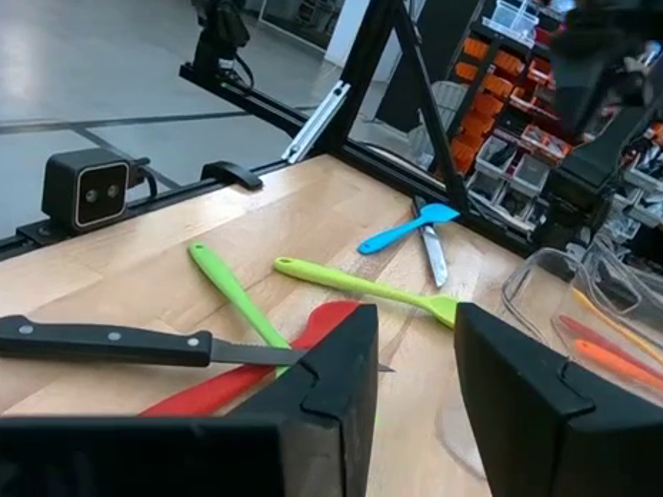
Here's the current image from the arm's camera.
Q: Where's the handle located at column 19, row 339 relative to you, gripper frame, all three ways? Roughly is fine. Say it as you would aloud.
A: left by eighteen centimetres / down by seven centimetres / forward by nine centimetres
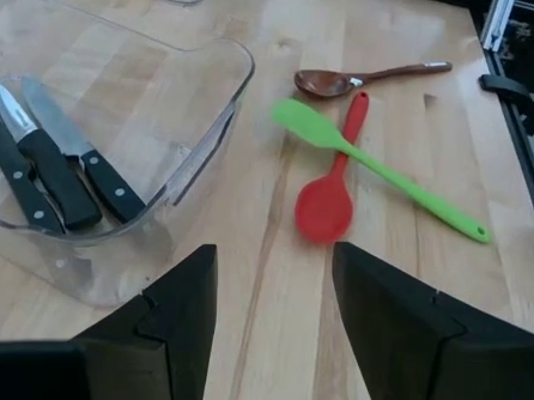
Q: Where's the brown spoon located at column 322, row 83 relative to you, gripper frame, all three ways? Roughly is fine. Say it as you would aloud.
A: right by seven centimetres / up by two centimetres / forward by twenty-nine centimetres
